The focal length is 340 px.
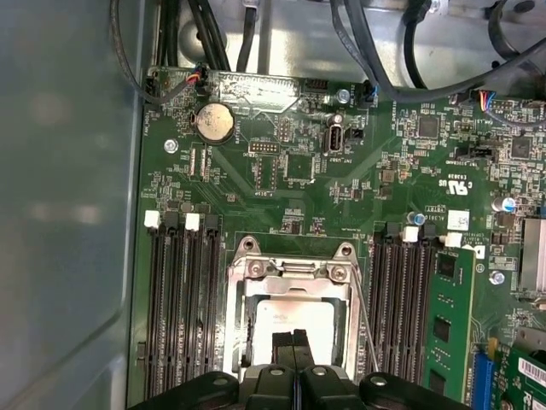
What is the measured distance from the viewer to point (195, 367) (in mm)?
188

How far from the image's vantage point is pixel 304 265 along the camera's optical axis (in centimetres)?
18.7

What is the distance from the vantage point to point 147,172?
7.36 inches

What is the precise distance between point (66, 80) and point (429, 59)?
0.200 m

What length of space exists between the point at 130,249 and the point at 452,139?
0.194 metres

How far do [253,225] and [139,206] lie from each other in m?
0.064

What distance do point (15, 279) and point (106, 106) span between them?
8.2 centimetres

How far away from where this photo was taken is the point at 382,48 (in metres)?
0.209

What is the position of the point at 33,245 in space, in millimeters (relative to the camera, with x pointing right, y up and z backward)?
(-73, -11, -102)

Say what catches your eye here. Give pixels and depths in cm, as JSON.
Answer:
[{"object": "cpu cover", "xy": [294, 280], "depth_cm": 18.6}]

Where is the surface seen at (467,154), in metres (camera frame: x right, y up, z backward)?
(0.113, 0.031, -0.194)

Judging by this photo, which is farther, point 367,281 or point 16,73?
point 367,281

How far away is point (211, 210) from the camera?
189mm

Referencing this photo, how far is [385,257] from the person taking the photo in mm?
193

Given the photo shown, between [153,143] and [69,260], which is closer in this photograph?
[69,260]

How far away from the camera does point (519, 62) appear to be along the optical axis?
7.12 inches

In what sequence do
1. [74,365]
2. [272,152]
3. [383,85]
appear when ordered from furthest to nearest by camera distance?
[272,152] → [383,85] → [74,365]

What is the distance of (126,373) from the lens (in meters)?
0.188
